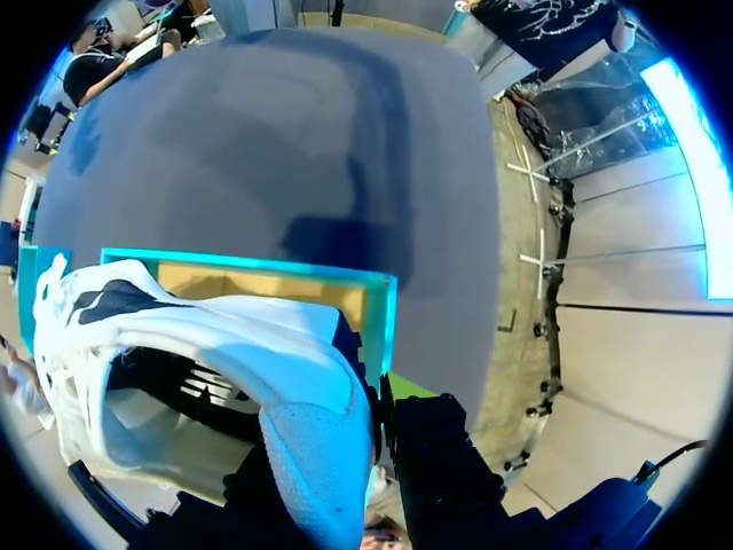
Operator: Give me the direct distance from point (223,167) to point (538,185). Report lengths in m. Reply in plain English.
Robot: The actual distance between point (223,167) and point (538,185) is close to 1.870 meters.
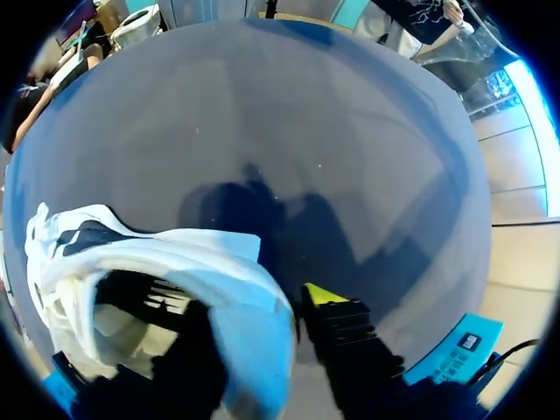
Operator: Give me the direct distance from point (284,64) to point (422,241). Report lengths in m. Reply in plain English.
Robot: The actual distance between point (284,64) and point (422,241) is close to 0.282 meters.
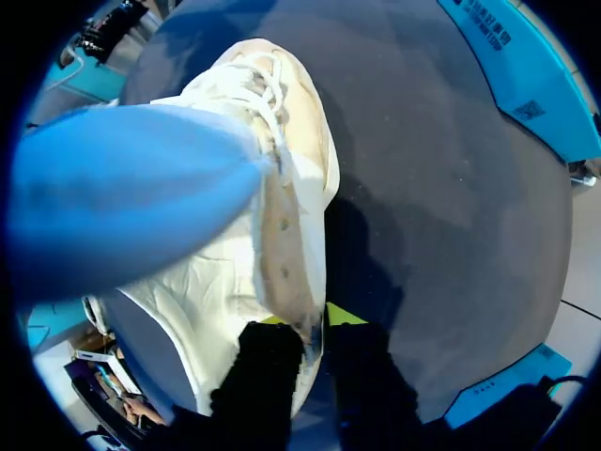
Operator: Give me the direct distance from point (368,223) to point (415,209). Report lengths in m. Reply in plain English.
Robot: The actual distance between point (368,223) and point (415,209) is close to 0.045 meters.
